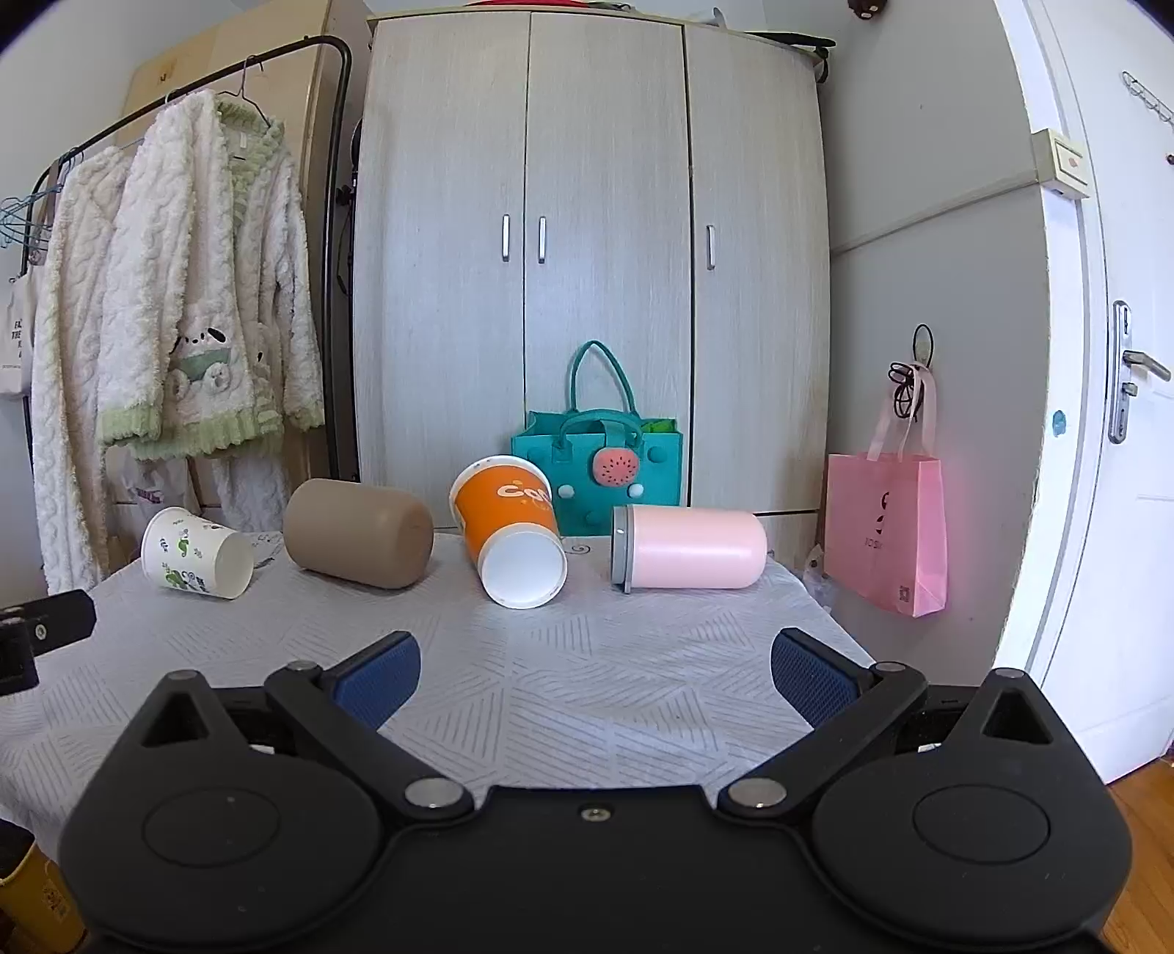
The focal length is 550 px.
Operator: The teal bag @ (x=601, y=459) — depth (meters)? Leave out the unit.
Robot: 0.912
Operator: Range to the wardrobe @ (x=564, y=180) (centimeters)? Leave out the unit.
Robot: 96.9
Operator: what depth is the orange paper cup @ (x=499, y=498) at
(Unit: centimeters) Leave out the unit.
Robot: 39.7
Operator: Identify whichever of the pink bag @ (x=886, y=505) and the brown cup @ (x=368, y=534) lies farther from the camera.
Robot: pink bag
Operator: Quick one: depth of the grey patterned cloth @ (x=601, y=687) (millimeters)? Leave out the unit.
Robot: 281
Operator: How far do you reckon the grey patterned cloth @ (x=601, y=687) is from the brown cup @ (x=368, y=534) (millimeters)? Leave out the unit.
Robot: 198
